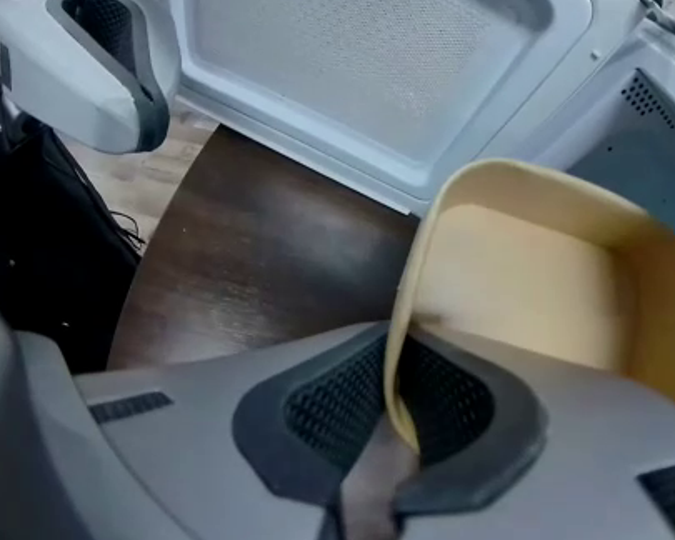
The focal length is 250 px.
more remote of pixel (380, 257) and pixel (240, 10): pixel (380, 257)
